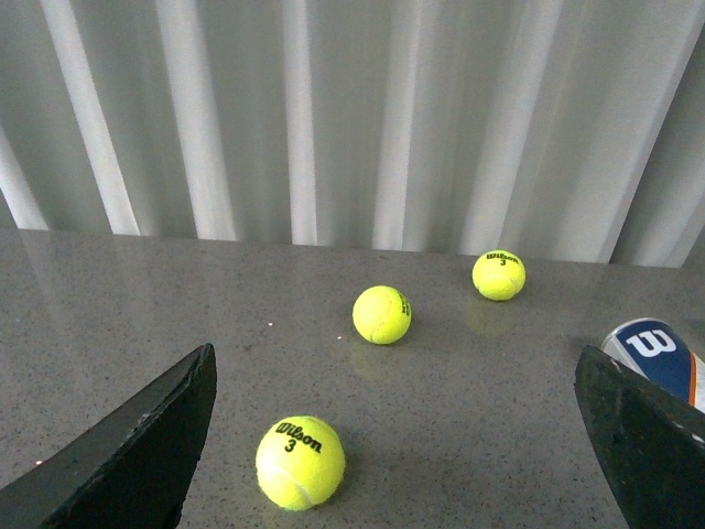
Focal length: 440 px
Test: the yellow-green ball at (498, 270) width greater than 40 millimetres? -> Yes.
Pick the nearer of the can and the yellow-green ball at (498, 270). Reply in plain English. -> The can, by the look of it.
